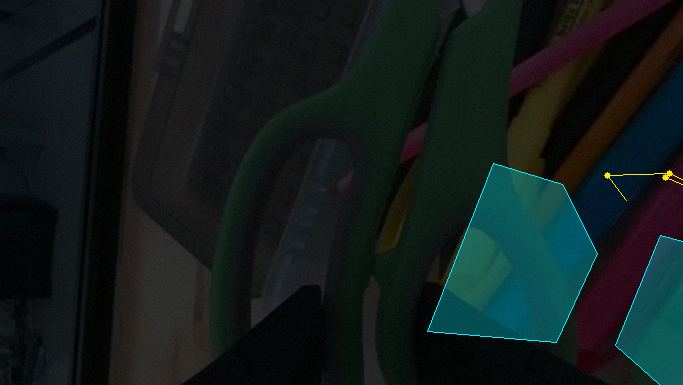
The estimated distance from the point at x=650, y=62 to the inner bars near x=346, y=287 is 0.107 m.
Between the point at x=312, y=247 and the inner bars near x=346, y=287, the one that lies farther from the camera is the point at x=312, y=247.
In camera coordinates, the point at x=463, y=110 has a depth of 0.101 m.
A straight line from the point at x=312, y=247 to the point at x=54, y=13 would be 3.137 m long.
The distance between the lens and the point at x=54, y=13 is 2.750 m.
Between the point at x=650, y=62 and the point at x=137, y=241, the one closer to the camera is the point at x=650, y=62.
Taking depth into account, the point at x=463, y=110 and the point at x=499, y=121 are 0.008 m apart.
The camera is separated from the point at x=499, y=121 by 0.101 m.
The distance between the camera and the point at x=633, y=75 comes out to 0.145 m.
